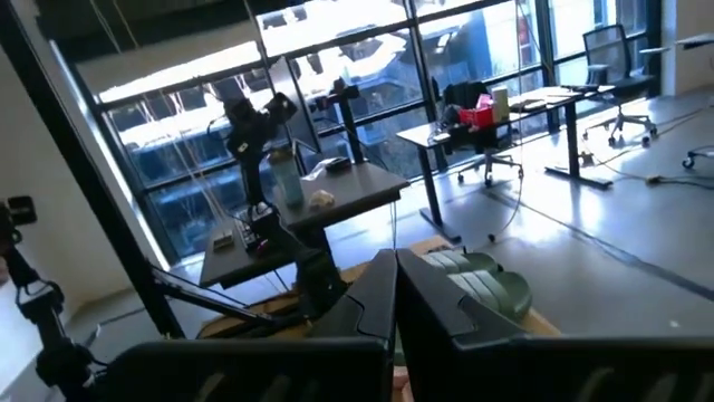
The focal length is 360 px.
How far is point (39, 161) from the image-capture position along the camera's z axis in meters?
3.024

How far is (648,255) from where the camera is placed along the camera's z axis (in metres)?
2.220

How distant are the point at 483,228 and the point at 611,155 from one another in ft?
5.699

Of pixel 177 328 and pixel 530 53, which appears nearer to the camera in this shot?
pixel 177 328

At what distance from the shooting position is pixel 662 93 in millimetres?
4386

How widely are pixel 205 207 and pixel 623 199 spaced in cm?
374.5

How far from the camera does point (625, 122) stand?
4005mm

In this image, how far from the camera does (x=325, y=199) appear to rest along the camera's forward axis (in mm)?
1297

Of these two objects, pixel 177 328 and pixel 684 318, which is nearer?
pixel 177 328

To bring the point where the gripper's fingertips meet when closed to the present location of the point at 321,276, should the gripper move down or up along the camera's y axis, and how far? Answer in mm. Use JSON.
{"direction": "down", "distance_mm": 165}

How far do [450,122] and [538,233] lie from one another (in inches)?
43.13

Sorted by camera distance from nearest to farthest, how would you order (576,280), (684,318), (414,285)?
(414,285) → (684,318) → (576,280)

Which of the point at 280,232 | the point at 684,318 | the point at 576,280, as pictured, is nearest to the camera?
the point at 280,232

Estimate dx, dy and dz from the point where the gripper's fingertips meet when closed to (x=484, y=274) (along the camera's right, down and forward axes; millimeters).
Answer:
(225, 122, 599)

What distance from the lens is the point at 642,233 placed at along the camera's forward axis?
2.427 metres

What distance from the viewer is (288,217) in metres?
1.265

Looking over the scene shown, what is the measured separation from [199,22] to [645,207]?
397.5cm

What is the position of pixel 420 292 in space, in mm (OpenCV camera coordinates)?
(12, 19, 77)

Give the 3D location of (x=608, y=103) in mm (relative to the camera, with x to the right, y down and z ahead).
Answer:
(2608, -1055, 3842)

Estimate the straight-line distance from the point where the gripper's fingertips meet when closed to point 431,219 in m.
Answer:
3.302

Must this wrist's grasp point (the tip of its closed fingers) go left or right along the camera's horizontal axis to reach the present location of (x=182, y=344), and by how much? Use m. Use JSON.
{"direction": "left", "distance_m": 0.029}

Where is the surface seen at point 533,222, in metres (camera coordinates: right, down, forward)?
(1.371, 0.166, 2.928)

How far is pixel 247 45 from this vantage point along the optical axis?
132.54 inches

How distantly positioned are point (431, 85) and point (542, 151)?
4.792 ft

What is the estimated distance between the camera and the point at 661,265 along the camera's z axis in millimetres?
2114

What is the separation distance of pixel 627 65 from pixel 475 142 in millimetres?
2463

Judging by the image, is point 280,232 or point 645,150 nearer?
point 280,232
